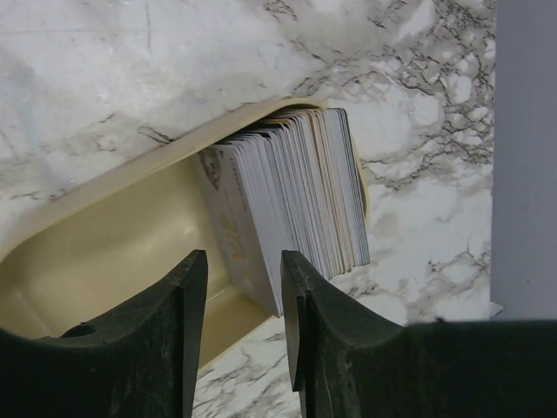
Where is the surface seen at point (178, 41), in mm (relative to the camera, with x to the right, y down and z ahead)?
(-51, -85, 190)

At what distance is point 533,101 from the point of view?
0.340 m

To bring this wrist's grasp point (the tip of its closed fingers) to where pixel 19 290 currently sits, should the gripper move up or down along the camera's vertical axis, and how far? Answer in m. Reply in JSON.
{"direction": "down", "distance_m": 0.019}

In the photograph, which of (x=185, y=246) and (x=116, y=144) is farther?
(x=185, y=246)

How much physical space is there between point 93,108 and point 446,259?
30.6cm

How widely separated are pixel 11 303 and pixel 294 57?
0.649 feet

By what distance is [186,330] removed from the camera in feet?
0.341

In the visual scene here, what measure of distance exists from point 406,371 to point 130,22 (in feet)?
0.634

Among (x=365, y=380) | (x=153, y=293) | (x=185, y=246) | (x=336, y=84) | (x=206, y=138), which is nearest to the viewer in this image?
(x=365, y=380)

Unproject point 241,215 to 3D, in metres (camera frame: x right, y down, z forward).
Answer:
(-0.018, 0.003, 0.177)

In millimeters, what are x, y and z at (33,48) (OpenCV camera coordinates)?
(-107, -70, 159)

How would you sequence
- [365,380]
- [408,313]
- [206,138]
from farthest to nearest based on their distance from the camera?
[408,313], [206,138], [365,380]

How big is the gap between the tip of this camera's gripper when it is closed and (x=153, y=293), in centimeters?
5.5

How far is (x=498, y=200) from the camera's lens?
0.401 m

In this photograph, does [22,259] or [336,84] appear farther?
[336,84]

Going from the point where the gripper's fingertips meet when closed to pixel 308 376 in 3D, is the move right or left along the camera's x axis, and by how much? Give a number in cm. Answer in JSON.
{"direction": "right", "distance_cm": 2.0}

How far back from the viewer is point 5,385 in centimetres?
3.5

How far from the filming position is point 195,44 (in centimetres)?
19.4

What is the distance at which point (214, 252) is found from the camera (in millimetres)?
221

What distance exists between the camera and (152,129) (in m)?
0.192

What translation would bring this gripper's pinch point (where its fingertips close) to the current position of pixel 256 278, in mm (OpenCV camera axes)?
(2, 16, 43)

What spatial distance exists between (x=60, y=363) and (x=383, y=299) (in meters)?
0.296

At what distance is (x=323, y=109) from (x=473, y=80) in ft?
0.660

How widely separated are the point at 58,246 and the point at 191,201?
7.0cm

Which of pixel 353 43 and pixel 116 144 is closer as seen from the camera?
pixel 116 144

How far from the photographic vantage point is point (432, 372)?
0.106ft

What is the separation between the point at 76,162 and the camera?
0.177 metres
